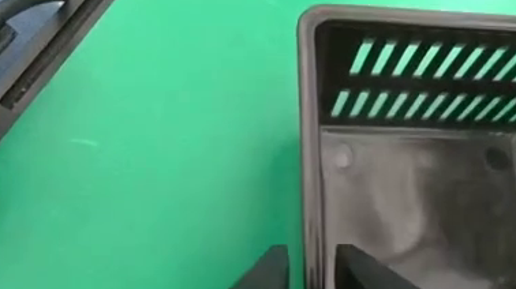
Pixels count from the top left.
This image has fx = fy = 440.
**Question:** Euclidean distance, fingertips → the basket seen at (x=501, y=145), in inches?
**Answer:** 3.7

